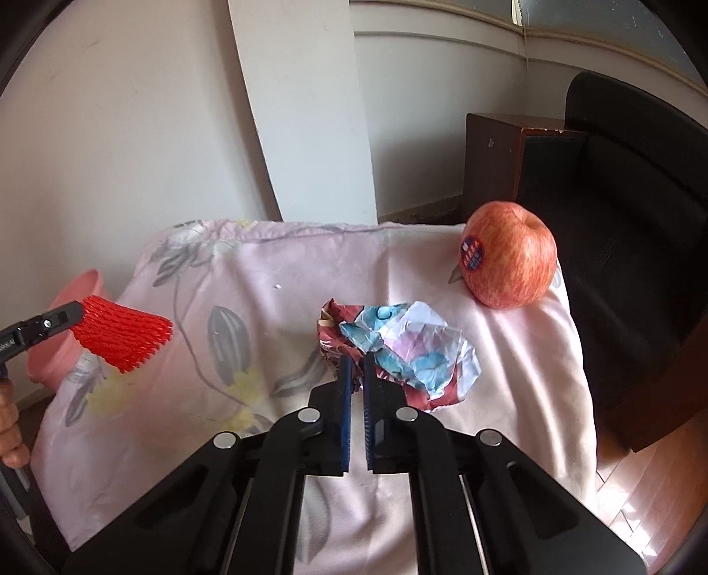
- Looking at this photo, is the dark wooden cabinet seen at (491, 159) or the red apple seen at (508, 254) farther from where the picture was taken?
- I think the dark wooden cabinet.
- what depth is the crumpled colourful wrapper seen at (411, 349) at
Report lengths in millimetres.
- About 129 mm.
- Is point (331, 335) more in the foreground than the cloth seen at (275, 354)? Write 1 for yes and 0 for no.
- 1
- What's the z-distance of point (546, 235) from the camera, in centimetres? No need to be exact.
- Point (546, 235) sits about 16 cm away.
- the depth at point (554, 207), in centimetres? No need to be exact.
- That's 56 cm.
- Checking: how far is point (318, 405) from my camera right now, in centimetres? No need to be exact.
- Somewhere near 9 cm.
